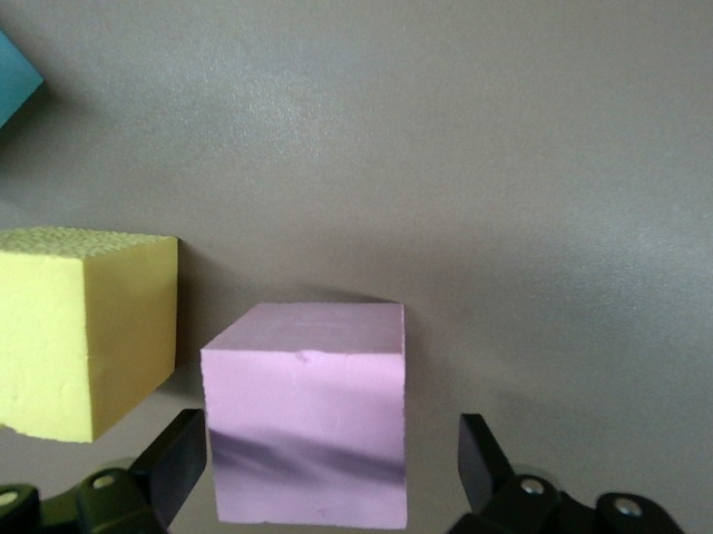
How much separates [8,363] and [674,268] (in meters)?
0.246

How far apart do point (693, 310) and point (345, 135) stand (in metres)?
0.161

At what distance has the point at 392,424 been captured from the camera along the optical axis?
130 mm

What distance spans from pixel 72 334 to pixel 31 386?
0.95 inches

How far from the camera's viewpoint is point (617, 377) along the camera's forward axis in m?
0.185

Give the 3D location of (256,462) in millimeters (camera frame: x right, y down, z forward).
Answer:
(-33, 60, 135)

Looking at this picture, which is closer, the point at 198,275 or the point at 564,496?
the point at 564,496

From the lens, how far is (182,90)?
0.576 ft

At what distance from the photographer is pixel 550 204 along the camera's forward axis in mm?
174

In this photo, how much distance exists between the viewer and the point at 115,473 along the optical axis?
0.107m

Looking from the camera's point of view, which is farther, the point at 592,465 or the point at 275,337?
the point at 592,465

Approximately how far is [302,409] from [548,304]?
0.370ft

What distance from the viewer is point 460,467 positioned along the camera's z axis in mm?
146

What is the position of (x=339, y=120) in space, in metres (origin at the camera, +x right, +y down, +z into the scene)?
(-0.008, -0.061, 0.174)

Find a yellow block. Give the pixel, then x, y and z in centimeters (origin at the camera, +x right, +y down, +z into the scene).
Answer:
(84, 329), at (-8.6, 1.8, 13.4)

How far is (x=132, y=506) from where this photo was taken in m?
0.090

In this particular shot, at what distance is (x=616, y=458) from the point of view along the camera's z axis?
19.2cm

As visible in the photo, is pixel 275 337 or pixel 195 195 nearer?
pixel 275 337

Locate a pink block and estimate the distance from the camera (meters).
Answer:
[306,439], 0.133 meters
